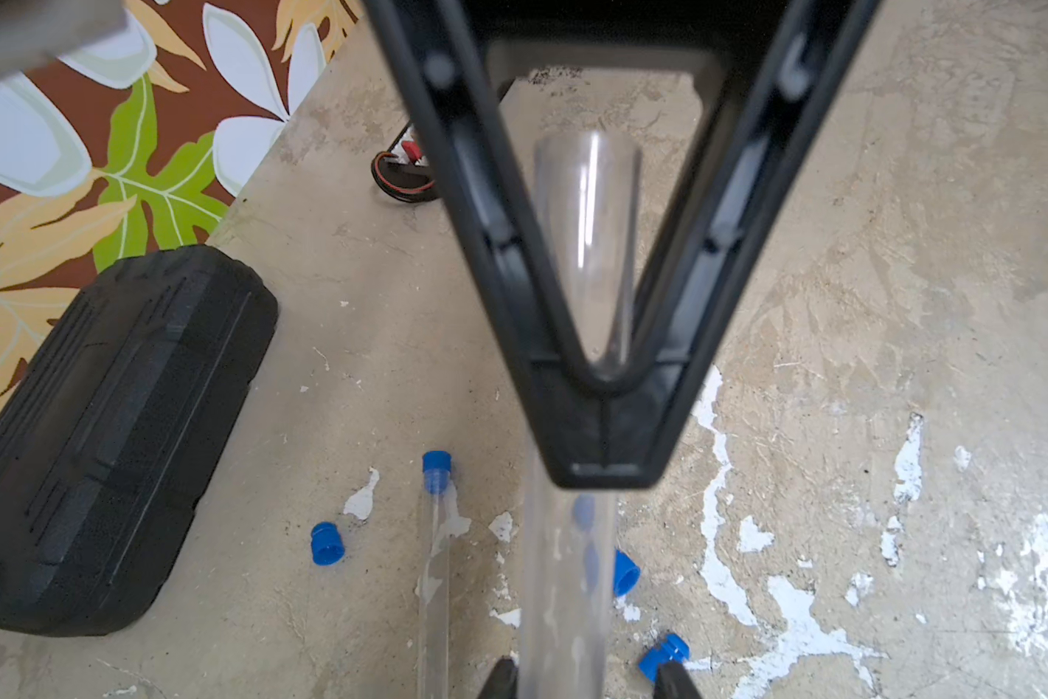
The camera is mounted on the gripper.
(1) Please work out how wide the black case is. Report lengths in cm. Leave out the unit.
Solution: 14.5
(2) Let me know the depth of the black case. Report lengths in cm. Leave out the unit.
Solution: 29.2
